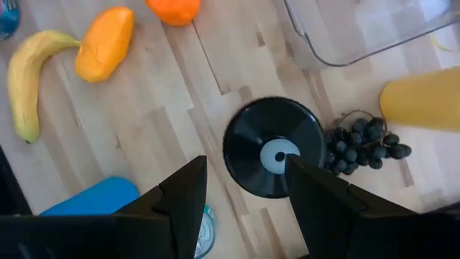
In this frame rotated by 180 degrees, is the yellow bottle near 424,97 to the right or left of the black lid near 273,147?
Left
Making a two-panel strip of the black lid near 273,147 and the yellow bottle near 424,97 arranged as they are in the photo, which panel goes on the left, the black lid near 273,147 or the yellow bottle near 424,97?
The black lid
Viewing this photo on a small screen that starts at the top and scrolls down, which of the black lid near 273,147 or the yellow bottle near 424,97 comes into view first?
The yellow bottle
